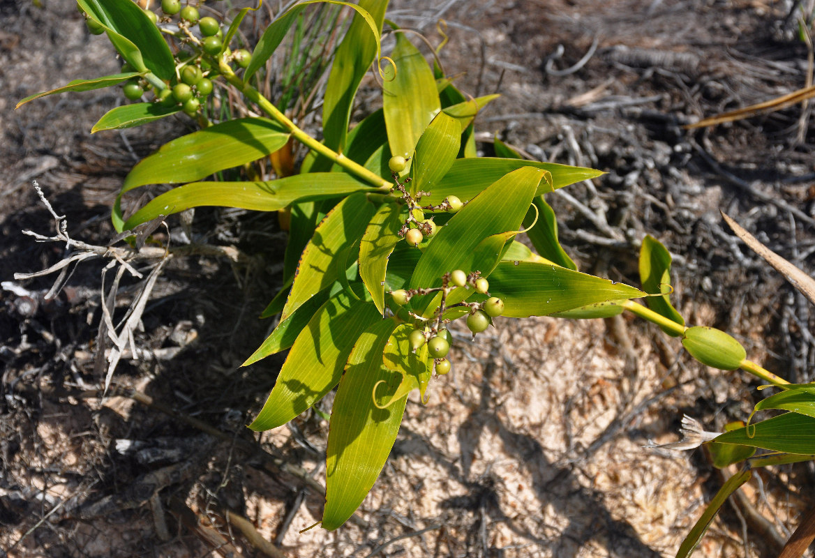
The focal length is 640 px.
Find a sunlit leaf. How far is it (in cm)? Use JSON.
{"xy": [360, 425], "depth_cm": 22.1}
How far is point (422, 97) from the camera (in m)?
0.27
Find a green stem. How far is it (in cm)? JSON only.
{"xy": [300, 132], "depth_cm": 25.0}
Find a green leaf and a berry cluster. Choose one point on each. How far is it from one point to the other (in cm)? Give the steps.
Green leaf: pixel (248, 194), depth ≈ 23.9 cm
Berry cluster: pixel (437, 321), depth ≈ 18.9 cm
Offset across the image ≈ 8.2 cm
Depth offset = 23.9 − 18.9 = 5.0 cm
Straight-line distance = √(offset across the image² + depth offset²) = √(8.2² + 5.0²) = 9.6 cm
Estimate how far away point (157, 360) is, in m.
0.31
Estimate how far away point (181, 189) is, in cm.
23.8
